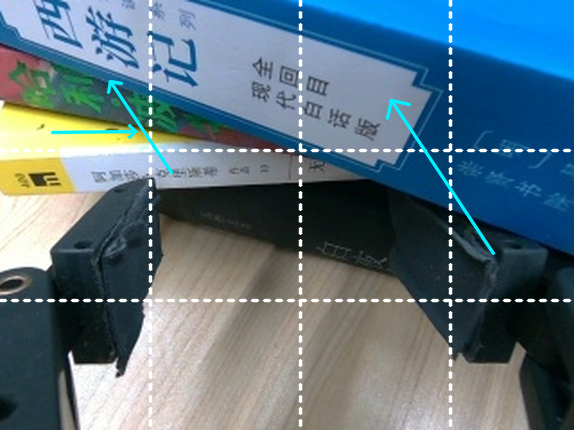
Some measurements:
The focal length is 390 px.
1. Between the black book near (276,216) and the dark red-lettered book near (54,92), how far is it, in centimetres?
7.1
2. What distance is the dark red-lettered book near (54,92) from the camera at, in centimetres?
9.5
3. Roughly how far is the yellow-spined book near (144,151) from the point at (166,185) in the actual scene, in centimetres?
1.2
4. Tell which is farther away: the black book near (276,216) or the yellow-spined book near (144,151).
black book
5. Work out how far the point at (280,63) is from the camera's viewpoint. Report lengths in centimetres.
6.3
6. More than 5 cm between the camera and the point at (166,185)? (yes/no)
Yes
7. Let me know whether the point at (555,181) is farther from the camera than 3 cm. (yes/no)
Yes
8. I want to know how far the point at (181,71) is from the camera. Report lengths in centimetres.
6.9
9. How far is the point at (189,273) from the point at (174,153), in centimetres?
5.4
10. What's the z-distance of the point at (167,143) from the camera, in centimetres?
9.8
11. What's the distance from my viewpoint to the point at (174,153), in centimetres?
9.9
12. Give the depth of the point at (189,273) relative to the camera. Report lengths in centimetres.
13.8
